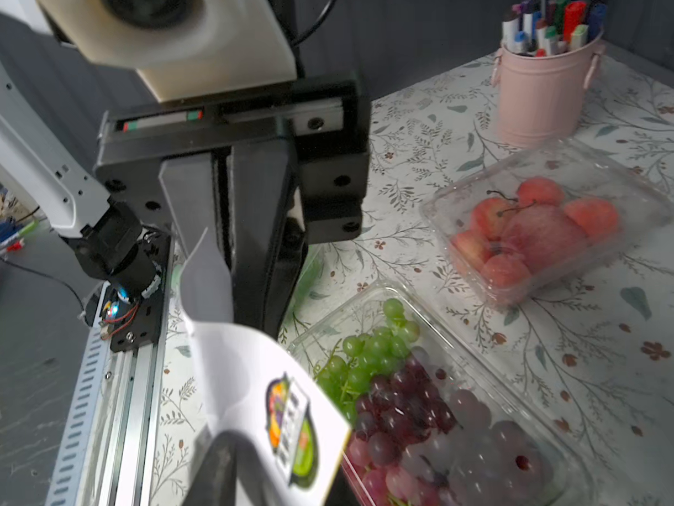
[request] Checking: how far is the point at [57, 459] from my camera right now? In cm, please. Reply in plain English.
[reply] Around 39 cm.
[request] Depth reading at the point at [204, 128]? In cm, please. Reply in plain English.
[reply] The depth is 12 cm.
[request] I'd like the distance from the camera to the point at [586, 209]. In cm, please. Reply in plain English.
[reply] The point at [586, 209] sits about 38 cm away.
[request] Guess how far the point at [506, 353] is from the lens. In cm, please. Reply in plain English.
[reply] 37 cm from the camera.
